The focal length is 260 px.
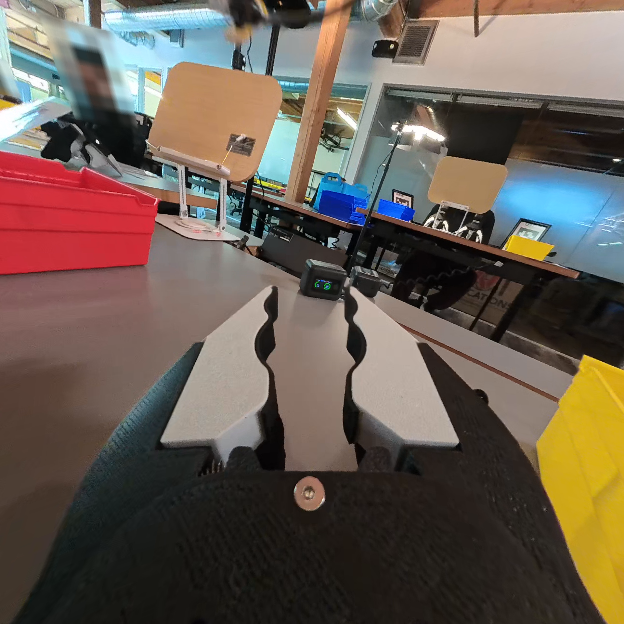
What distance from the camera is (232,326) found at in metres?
0.102

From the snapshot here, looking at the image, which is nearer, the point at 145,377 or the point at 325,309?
the point at 145,377

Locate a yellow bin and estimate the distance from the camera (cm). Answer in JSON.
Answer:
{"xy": [587, 473], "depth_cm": 17.2}

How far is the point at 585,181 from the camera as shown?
2.730 meters

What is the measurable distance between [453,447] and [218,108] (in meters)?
0.795

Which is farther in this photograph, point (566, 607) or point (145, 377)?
point (145, 377)

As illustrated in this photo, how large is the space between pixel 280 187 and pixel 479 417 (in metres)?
4.779

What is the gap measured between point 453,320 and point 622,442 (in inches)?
129.73

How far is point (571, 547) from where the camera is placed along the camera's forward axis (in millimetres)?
161

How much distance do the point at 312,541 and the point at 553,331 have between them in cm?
427.8

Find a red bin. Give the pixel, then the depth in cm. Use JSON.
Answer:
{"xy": [67, 229], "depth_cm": 30.4}

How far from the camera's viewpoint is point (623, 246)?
2.682 m

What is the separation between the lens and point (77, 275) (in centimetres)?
32.5

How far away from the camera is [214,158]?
619 mm

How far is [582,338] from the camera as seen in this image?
9.946 feet

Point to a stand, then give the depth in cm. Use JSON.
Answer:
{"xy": [216, 121], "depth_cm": 61.8}

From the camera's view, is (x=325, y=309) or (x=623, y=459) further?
(x=325, y=309)

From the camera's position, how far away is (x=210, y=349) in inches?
3.59

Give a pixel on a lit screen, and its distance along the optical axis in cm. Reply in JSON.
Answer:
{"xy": [322, 283], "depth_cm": 47.8}

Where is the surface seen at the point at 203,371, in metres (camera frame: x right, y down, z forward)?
(-0.034, 0.019, 0.082)

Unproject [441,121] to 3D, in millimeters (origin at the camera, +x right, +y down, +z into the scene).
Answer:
(1650, -2418, 3327)

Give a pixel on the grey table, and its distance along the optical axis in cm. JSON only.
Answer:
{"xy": [101, 320], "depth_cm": 26.0}
